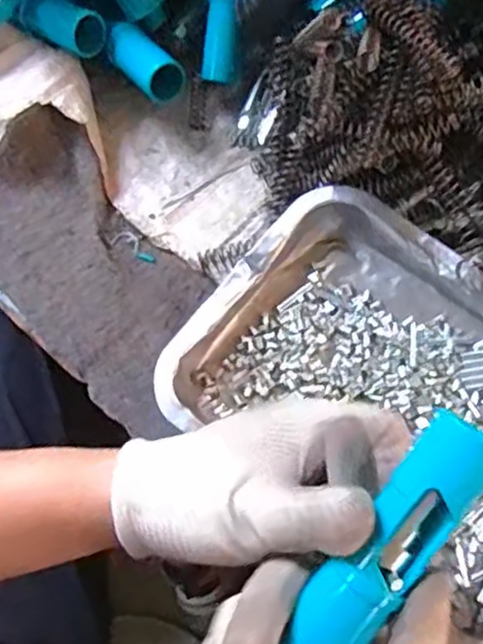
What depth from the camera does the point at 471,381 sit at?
40.6 centimetres

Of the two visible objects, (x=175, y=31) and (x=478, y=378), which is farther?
(x=175, y=31)

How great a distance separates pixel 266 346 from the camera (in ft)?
1.39

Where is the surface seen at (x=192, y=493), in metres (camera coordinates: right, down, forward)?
(-0.019, 0.068, 0.272)

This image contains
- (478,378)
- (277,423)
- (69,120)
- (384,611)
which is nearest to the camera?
(384,611)

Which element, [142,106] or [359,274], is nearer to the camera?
[359,274]

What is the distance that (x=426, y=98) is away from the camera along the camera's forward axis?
383mm

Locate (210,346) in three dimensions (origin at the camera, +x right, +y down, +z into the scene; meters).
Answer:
(-0.018, 0.015, 0.422)

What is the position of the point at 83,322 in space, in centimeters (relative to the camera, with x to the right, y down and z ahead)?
(-10.0, 0.0, 44.6)

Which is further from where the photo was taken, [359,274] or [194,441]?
[359,274]

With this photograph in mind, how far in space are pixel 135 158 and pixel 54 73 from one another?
0.08 meters

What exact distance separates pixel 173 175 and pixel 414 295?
19.0cm

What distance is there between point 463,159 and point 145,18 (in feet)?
0.80

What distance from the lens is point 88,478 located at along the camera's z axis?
0.29m

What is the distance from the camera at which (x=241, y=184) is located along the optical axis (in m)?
0.49

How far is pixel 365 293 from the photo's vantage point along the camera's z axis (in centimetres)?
43.0

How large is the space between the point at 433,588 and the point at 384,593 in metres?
0.02

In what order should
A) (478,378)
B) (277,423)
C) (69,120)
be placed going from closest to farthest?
1. (277,423)
2. (478,378)
3. (69,120)

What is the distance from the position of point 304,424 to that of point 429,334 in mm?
165

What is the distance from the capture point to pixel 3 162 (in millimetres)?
486

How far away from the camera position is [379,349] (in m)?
0.42

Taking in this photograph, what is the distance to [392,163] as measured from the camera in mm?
407

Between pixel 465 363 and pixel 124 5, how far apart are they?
0.33 metres
